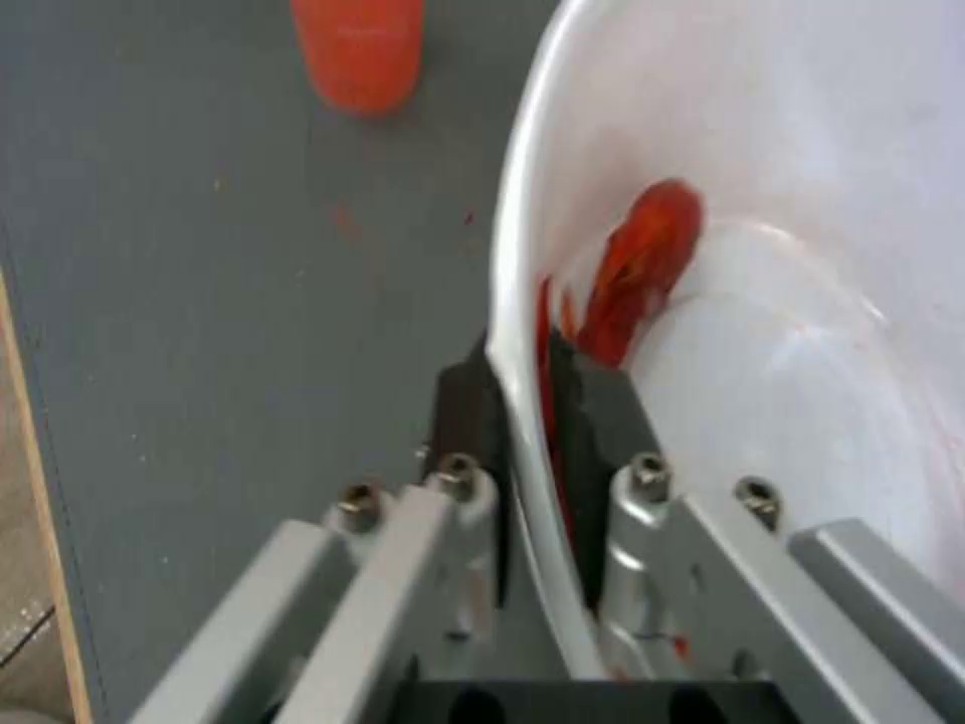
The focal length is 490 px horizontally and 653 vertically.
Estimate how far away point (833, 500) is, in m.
0.172
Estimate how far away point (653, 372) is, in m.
0.177
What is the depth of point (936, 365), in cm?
17.2
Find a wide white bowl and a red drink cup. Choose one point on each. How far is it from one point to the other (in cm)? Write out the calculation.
Wide white bowl: pixel (765, 303), depth ≈ 18.7 cm
Red drink cup: pixel (358, 40), depth ≈ 20.2 cm
Gap in the image plane ≈ 18.2 cm
Depth gap = 20.2 - 18.7 = 1.5 cm
Straight-line distance = sqrt(gap in the image plane^2 + depth gap^2) = sqrt(18.2^2 + 1.5^2) = 18.3 cm
